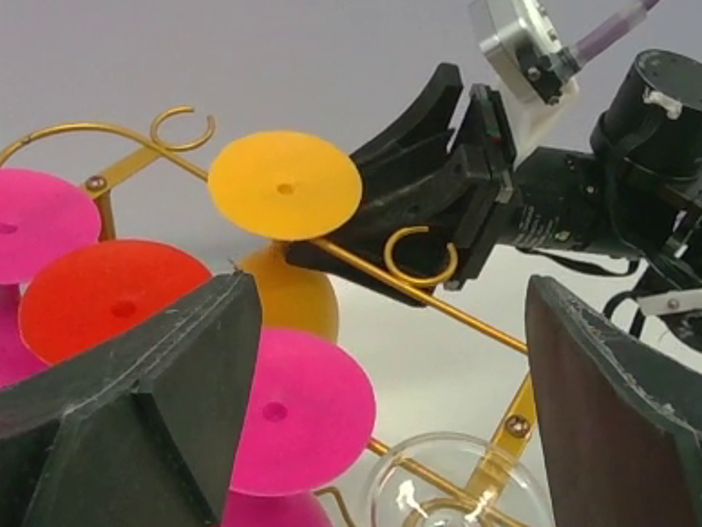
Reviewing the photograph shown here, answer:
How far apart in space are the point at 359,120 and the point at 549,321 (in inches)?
24.78

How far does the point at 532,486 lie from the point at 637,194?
16.2 centimetres

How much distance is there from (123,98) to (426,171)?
1.214 feet

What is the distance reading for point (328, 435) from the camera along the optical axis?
265 mm

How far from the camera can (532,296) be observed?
0.14 meters

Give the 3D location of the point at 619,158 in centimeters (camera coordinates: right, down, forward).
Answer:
(13.3, -5.2, 33.7)

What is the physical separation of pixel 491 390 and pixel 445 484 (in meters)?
0.48

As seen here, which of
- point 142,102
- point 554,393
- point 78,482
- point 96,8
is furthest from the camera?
point 142,102

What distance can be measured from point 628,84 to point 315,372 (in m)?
0.20

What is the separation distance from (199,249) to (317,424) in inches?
21.46

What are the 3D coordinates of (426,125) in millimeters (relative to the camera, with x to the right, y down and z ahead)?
(40, -72, 367)

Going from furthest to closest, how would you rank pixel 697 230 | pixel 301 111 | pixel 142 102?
pixel 301 111, pixel 142 102, pixel 697 230

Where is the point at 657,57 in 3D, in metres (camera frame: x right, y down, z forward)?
(0.153, -0.103, 0.335)

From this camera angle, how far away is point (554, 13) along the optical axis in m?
0.71

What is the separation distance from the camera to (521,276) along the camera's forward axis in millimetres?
847

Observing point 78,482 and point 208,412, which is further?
point 208,412

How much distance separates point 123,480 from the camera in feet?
0.28

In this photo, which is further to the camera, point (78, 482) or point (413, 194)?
point (413, 194)

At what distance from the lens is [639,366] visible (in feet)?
0.30

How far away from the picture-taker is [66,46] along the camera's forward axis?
0.58 m

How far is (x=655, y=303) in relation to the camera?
35.0cm

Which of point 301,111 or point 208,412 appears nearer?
point 208,412

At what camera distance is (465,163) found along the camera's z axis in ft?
1.06
